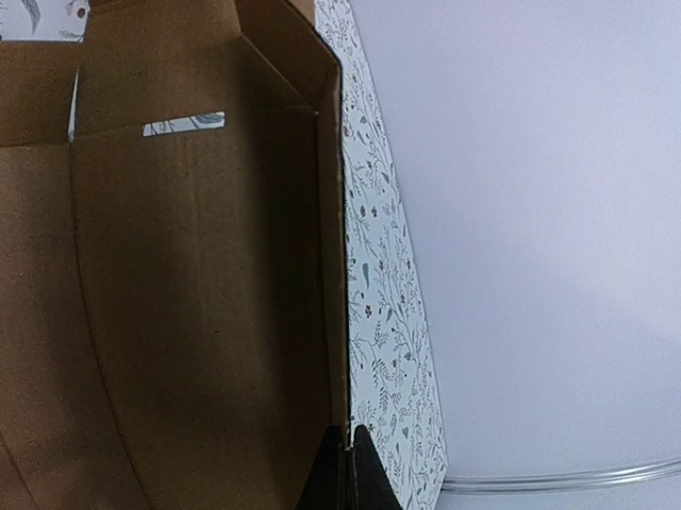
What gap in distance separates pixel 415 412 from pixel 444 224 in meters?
0.32

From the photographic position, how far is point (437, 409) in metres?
0.67

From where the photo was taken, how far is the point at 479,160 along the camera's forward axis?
1.831 ft

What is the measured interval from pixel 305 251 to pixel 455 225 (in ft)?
1.67

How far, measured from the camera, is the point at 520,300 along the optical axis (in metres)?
0.58

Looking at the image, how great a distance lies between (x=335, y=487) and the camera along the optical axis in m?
0.06

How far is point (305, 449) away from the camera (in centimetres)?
13.4

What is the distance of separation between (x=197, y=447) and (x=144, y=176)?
0.12 metres

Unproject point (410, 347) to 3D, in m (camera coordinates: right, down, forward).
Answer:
(0.108, 0.151, 0.556)

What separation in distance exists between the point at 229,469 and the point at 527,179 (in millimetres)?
572

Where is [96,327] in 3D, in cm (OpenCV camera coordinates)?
(-10.6, 3.2, 13.0)

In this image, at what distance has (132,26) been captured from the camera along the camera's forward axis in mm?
126

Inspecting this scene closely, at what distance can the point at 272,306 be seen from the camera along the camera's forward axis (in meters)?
0.14

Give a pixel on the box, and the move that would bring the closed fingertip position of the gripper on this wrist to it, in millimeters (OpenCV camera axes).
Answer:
[193, 299], offset (-62, -34, 45)

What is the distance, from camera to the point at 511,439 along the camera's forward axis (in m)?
0.64

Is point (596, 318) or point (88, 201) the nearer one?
point (88, 201)

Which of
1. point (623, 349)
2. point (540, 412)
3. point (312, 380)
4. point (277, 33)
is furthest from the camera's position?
point (540, 412)

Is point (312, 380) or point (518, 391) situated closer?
point (312, 380)
